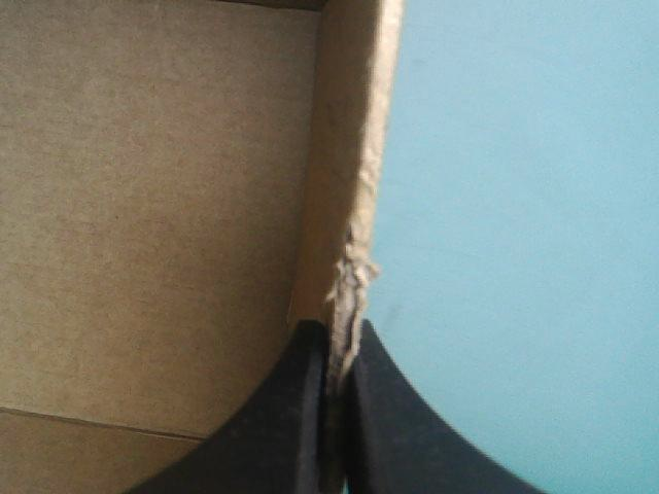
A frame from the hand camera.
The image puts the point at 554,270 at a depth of 31 cm.
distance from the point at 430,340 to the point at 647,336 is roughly 14 cm
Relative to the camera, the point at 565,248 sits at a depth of 31 cm.
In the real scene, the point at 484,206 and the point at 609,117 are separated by 10 cm, point to point.
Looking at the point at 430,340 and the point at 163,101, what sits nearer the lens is the point at 163,101.
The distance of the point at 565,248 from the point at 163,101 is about 24 cm.
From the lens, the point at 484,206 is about 30 cm away.
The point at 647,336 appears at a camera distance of 32 cm.
